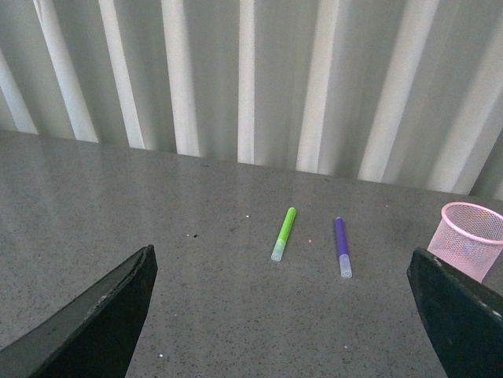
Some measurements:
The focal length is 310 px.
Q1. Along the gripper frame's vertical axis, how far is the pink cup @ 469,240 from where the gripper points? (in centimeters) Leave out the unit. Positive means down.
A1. 18.7

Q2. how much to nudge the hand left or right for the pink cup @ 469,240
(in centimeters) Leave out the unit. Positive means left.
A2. -27.7

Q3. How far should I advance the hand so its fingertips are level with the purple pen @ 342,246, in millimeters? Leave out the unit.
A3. 313

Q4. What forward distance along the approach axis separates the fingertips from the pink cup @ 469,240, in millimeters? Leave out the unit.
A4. 244

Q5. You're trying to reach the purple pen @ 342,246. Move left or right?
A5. right

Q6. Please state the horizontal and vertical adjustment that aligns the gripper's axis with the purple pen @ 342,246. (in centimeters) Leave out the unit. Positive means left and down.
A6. [-13.7, 25.4]

